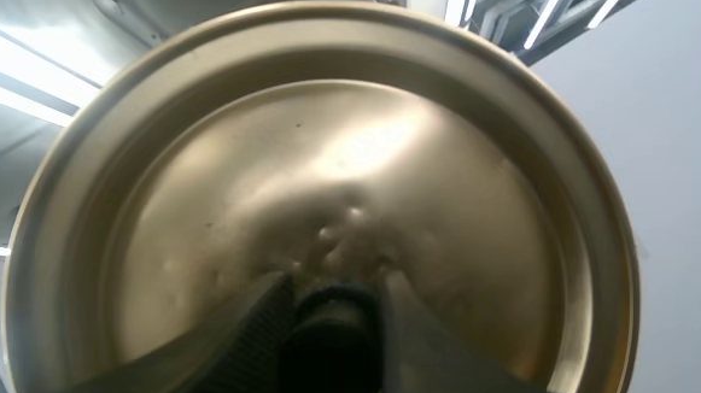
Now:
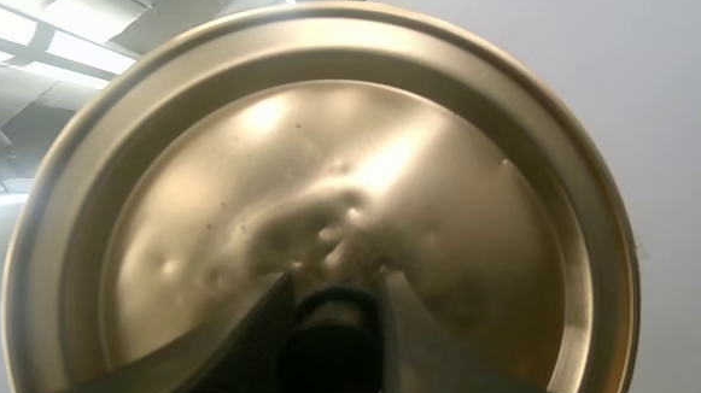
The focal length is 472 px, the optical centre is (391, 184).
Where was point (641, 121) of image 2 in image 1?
[676, 267]
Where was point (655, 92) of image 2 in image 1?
[691, 241]
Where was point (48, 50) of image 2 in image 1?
hidden
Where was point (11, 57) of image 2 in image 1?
hidden
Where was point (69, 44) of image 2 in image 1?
hidden
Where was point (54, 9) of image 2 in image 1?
hidden
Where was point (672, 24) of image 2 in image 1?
out of view
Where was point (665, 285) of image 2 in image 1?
out of view
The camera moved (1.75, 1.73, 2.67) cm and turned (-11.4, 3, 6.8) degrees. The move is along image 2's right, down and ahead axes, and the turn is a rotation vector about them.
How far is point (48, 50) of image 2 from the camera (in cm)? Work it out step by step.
In image 1: hidden, so can't triangulate
Estimated depth ≈ 173.4 cm
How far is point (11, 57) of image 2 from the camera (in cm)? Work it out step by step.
In image 1: hidden, so can't triangulate
Estimated depth ≈ 163.2 cm
